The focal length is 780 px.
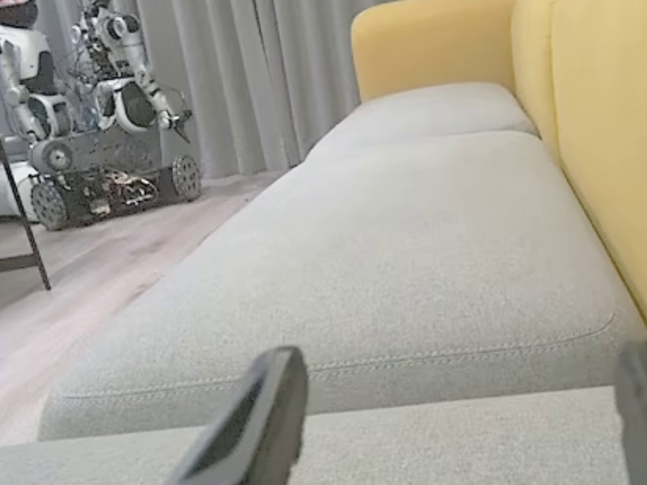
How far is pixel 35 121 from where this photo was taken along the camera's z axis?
148.61 inches

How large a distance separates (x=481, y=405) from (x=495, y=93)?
2.08 meters

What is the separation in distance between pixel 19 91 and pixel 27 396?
245.6 centimetres

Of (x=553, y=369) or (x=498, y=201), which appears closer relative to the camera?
(x=553, y=369)

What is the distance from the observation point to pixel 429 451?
1.312 feet

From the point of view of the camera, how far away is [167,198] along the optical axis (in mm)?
3523

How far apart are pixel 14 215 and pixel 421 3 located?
206.4cm

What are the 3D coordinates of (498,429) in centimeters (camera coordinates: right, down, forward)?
(9.6, 10.3, 41.3)

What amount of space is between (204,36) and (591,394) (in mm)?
3681

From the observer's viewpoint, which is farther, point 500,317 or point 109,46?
point 109,46

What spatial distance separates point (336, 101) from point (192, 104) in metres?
0.71

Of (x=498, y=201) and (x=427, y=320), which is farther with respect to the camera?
(x=498, y=201)

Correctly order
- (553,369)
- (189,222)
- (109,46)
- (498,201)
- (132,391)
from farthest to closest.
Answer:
1. (109,46)
2. (189,222)
3. (498,201)
4. (132,391)
5. (553,369)

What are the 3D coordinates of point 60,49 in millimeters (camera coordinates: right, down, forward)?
(-1223, -906, 4005)

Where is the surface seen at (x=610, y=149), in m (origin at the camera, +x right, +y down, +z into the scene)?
(0.323, -0.106, 0.847)

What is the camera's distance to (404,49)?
293.3 cm

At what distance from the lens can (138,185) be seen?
3505 mm

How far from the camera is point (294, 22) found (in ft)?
12.49

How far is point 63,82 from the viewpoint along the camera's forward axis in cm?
386.4

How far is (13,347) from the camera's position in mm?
2002

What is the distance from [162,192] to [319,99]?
0.90m

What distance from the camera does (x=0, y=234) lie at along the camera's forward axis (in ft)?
11.54

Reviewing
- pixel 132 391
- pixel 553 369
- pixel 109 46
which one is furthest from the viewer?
pixel 109 46
